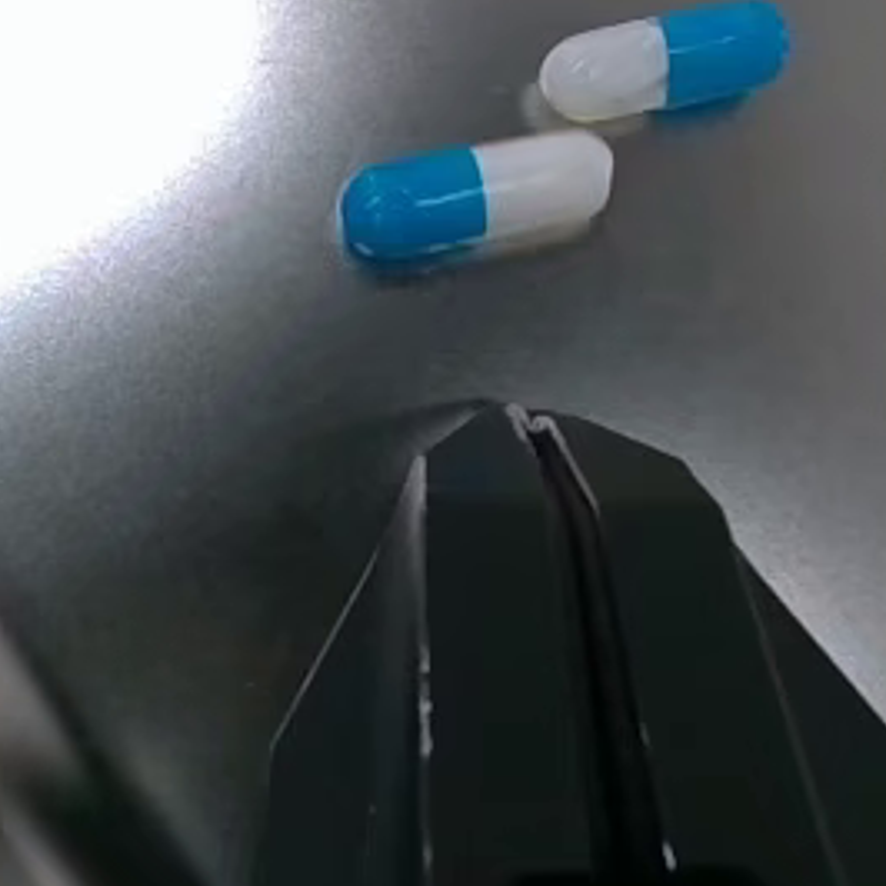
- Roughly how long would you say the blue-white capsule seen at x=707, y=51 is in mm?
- 21 millimeters
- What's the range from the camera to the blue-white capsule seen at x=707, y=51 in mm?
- 108 millimeters
